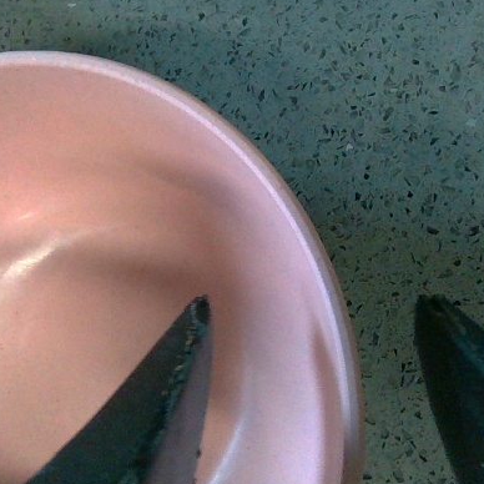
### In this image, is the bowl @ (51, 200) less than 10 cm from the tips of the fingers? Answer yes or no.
yes

